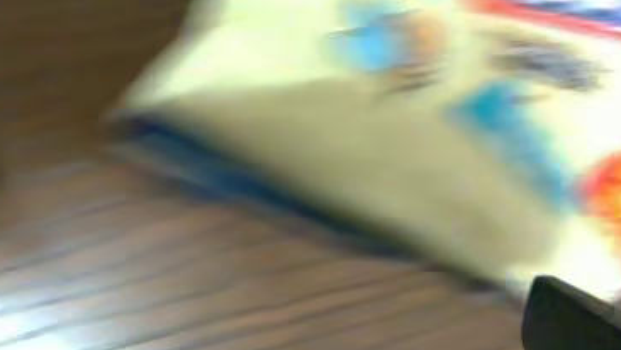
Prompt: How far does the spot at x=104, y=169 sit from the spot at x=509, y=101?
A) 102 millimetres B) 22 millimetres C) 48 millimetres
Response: A)

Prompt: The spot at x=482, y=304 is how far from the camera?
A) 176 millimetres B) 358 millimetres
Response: A)

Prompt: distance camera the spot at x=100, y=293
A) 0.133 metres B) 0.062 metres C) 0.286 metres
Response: A)

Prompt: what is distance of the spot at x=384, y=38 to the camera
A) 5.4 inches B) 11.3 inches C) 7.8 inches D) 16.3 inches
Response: A)

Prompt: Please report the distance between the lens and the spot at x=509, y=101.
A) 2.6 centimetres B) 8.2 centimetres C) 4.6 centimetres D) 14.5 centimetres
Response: D)

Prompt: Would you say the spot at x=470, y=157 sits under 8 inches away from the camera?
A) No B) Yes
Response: B)

